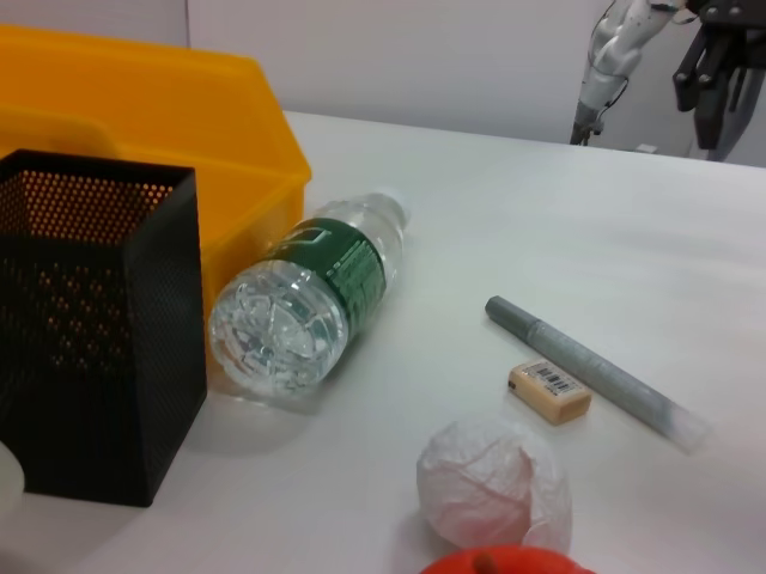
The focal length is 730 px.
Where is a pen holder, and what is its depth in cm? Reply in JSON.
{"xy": [90, 334], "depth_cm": 23.9}
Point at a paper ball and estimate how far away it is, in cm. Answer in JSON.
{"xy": [493, 486], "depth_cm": 24.5}
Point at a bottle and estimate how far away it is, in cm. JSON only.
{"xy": [311, 306], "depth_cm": 31.3}
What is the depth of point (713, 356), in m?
0.389
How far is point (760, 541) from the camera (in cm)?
27.6
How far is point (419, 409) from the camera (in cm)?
33.3
